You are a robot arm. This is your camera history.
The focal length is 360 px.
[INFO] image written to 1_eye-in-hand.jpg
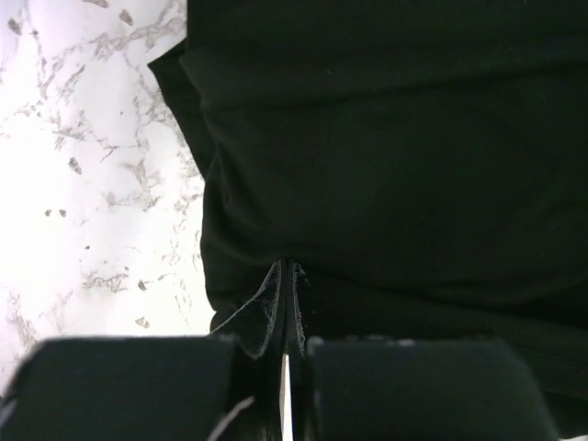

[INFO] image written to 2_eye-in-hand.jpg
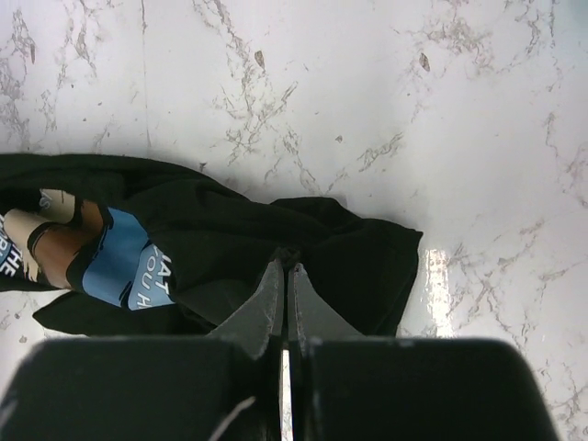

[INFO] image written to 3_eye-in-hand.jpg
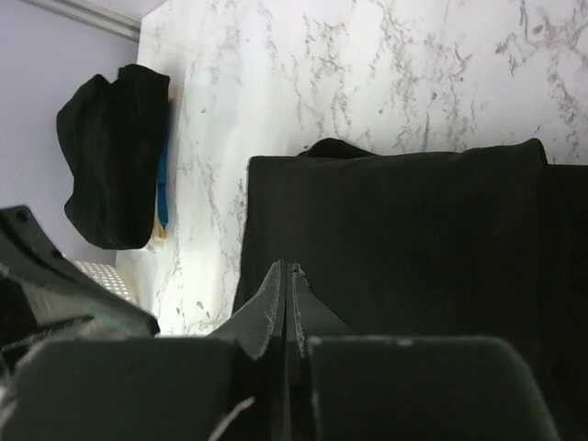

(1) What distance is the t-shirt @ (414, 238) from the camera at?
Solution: 176 millimeters
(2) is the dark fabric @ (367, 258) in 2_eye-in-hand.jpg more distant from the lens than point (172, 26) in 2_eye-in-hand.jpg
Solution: Nope
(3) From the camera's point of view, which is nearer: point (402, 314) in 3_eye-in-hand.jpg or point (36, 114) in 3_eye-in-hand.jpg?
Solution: Point (402, 314) in 3_eye-in-hand.jpg
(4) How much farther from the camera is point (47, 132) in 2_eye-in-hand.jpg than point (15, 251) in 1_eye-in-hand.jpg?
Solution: 111 millimeters
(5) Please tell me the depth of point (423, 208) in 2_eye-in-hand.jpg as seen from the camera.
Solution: 259 millimeters
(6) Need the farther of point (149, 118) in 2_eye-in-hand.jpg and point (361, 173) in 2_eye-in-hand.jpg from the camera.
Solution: Point (149, 118) in 2_eye-in-hand.jpg
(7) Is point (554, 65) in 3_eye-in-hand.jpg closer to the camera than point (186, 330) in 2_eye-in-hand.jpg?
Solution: Yep
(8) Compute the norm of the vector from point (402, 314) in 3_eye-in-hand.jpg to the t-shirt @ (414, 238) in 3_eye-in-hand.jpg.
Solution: 38 millimeters
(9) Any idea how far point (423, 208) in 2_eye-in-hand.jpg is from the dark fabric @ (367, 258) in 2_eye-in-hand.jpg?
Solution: 61 millimeters
